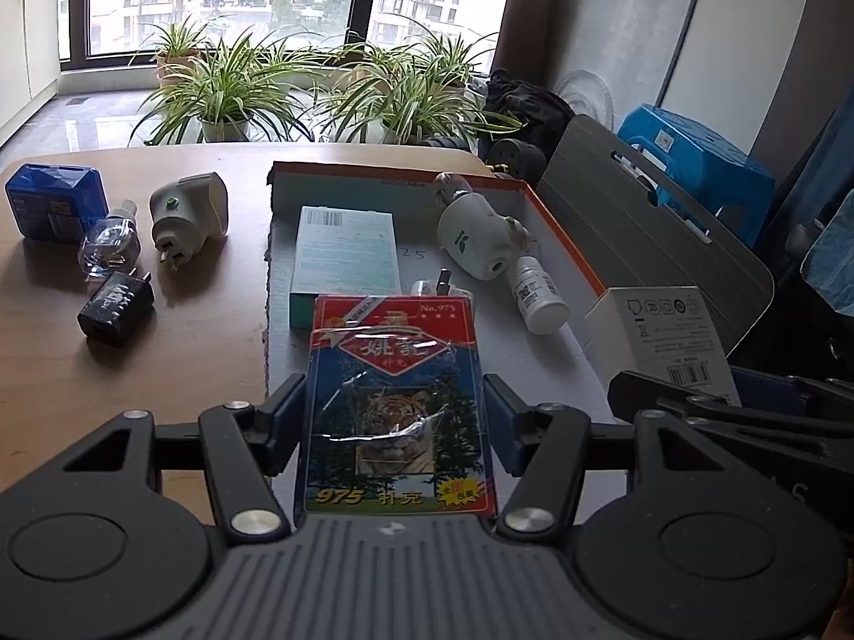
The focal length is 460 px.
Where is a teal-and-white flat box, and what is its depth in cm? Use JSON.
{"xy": [345, 255], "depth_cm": 29.9}
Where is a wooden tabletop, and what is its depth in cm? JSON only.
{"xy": [25, 351], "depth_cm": 22.2}
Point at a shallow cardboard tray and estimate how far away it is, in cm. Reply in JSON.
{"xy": [568, 242], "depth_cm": 33.9}
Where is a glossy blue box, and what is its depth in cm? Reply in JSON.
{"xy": [56, 201], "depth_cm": 27.6}
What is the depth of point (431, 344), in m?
0.150
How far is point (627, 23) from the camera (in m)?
1.197
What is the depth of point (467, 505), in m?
0.117
